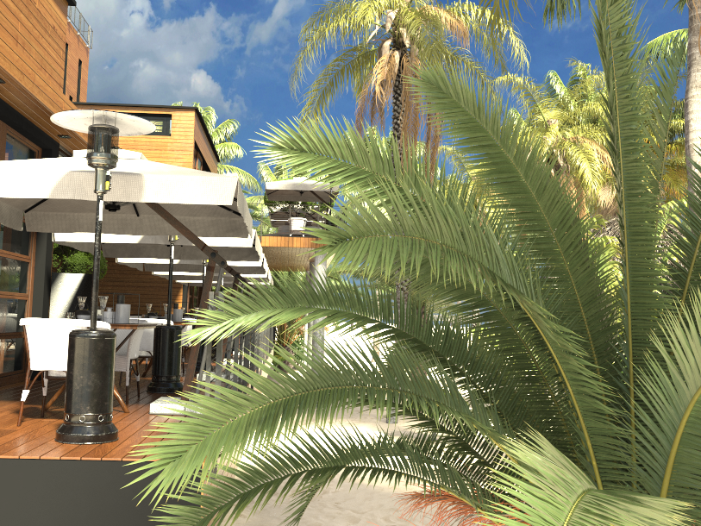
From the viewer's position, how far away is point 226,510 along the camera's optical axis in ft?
12.0

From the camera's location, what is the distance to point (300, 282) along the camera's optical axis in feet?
15.3

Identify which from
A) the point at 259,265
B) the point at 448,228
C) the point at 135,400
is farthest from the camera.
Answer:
the point at 259,265

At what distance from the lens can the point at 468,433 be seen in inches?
186

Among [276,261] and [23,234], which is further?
[276,261]

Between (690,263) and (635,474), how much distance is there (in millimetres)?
1137

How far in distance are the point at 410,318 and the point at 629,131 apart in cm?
172

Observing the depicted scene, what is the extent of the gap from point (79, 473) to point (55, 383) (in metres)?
4.86

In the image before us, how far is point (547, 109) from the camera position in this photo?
2159 centimetres

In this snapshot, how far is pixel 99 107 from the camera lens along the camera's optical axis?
74.2 ft

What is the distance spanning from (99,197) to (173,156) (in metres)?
18.2

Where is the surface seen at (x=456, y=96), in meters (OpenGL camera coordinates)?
(0.70, 1.10, -5.05)

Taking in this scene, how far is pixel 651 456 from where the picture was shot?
4019mm

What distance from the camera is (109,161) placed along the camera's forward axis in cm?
508

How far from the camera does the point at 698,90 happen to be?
10.9 meters

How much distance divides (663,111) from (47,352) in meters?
4.52

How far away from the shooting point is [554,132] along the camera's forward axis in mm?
20157

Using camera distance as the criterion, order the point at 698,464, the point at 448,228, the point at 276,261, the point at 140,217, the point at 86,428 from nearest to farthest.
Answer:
the point at 448,228 → the point at 698,464 → the point at 86,428 → the point at 140,217 → the point at 276,261

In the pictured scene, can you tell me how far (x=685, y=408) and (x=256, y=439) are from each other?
1.79 metres

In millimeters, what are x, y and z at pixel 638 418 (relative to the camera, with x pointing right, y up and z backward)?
(1487, -804, -4039)

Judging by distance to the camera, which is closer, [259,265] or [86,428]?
[86,428]

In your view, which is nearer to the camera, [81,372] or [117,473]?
[117,473]

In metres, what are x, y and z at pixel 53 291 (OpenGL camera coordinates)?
(-4.19, -0.40, -10.64)
